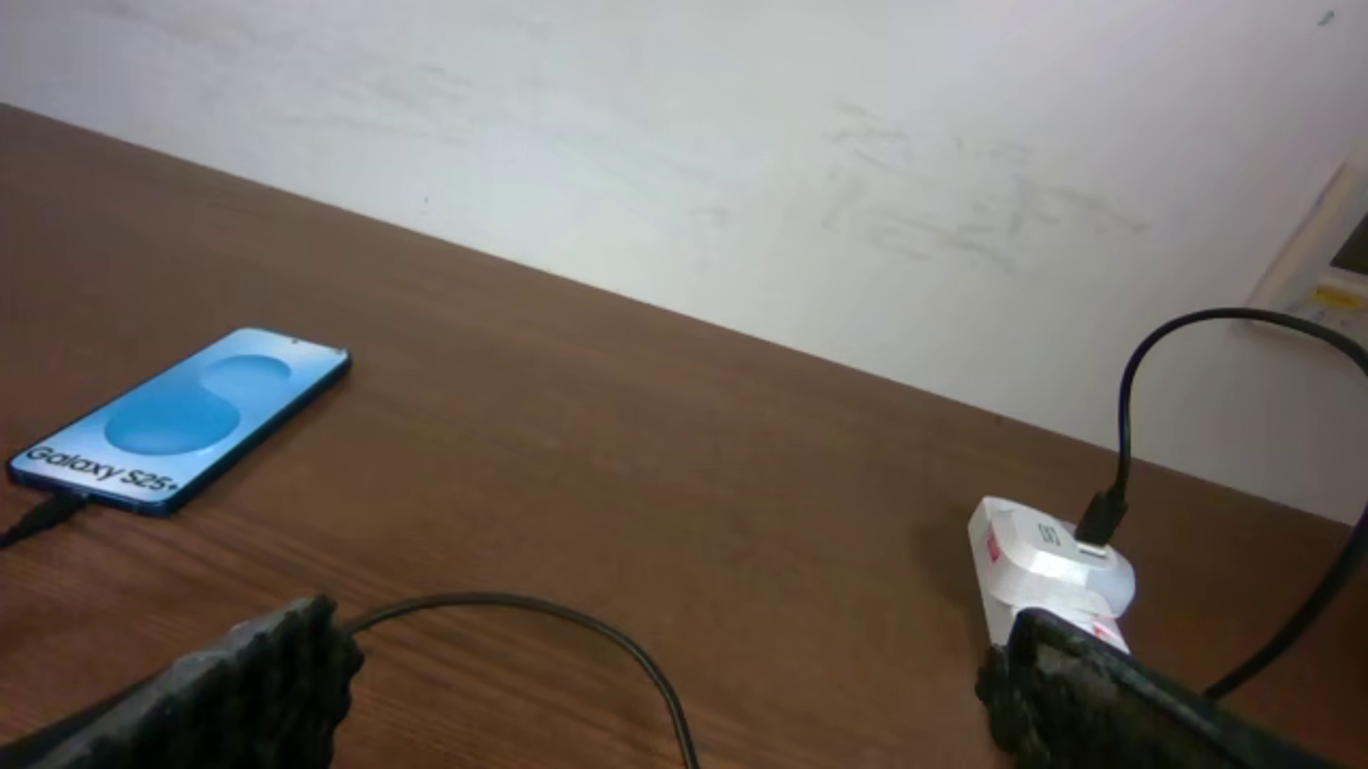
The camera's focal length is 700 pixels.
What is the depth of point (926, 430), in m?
0.553
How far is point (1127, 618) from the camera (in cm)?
40.7
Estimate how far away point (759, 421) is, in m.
0.502
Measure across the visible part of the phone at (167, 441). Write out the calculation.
True size ≈ 15.4 cm
Edge pixels: (78, 492), (333, 348)
Apparent size = √((333 - 78)² + (492 - 348)²) = 293 px
